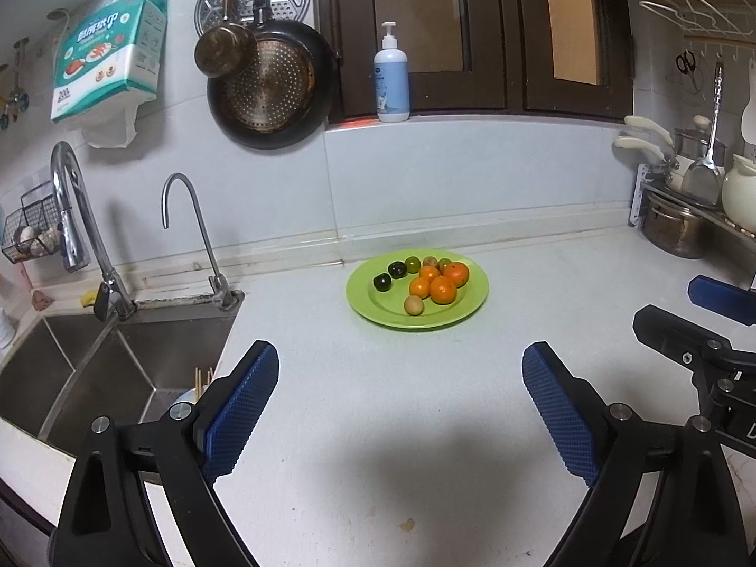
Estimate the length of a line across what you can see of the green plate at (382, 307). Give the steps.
Real span ≈ 21.7 cm
Edges: (346, 289), (488, 289)
Apparent span = 488 − 346 = 142 px
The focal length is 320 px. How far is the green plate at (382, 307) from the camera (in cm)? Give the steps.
Depth = focal length × real span / apparent span = 320 × 21.7 / 142 = 48.9 cm
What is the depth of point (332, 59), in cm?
45.2
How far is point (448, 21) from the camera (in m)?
0.525
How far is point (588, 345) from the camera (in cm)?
36.4
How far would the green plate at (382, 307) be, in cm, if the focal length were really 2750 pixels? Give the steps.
Depth = focal length × real span / apparent span = 2750 × 21.7 / 142 = 420.2 cm
